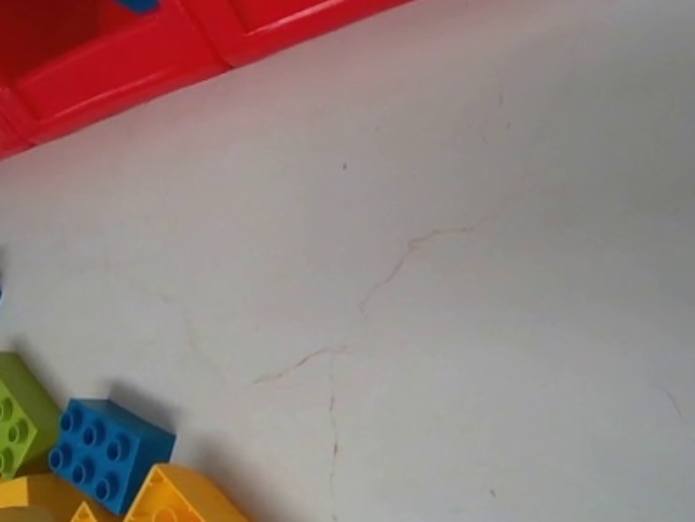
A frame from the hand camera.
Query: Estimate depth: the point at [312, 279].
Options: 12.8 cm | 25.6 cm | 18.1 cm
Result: 25.6 cm
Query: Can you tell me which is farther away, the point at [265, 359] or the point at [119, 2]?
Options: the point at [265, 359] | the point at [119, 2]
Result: the point at [119, 2]
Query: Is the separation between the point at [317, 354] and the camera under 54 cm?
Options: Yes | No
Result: Yes
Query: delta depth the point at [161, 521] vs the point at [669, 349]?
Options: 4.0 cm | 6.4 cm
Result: 6.4 cm
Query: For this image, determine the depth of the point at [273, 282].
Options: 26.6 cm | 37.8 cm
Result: 26.6 cm
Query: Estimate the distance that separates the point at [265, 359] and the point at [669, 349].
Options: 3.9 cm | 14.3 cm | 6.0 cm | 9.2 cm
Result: 14.3 cm
